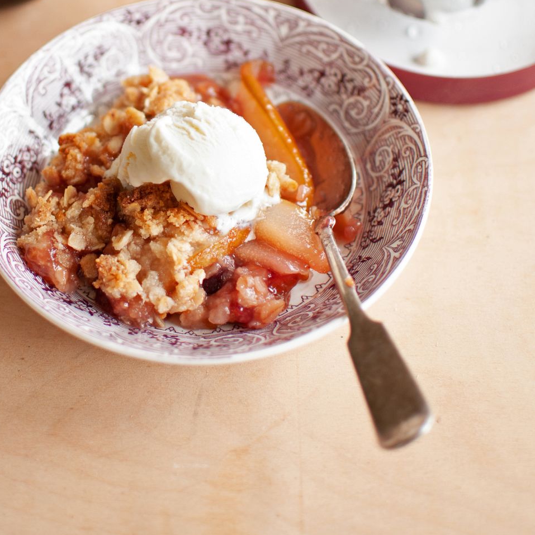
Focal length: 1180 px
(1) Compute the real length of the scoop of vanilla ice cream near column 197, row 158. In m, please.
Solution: 0.05 meters.
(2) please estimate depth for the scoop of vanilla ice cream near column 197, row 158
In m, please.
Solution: 0.39 meters.
